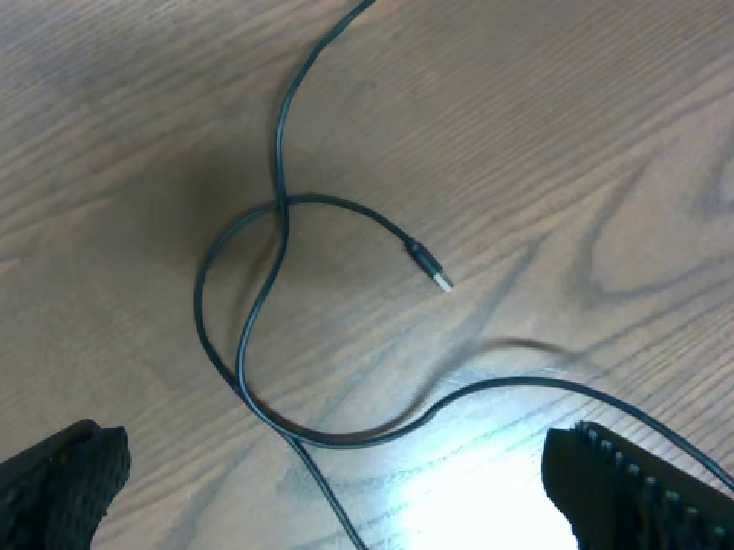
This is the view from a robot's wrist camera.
What's the spatial distance between the surface at <731, 292> and the surface at <491, 144>? Answer: Around 17.1 centimetres, point to point.
How far away does the surface at <731, 292> sit from the point where this was shot? Answer: Somewhere near 31.2 centimetres.
Compute the depth of the surface at <699, 245> in camera coordinates. Answer: I'd say 31.6 centimetres.
Looking at this photo, what's the depth of the surface at <156, 155>? Answer: Somewhere near 32.1 centimetres.
Give the depth of the surface at <627, 115> relative to the camera. Answer: I'd estimate 32.7 centimetres.
Estimate the real-world distance between the surface at <297, 439> and the surface at <627, 115>. Answer: Best guess: 29.2 centimetres.
Distance of the surface at <297, 439> from the lens? Answer: I'd say 29.7 centimetres.
What's the as-the-crow-flies distance from the surface at <563, 217> to the surface at <156, 155>? Answer: Estimated: 26.6 centimetres.
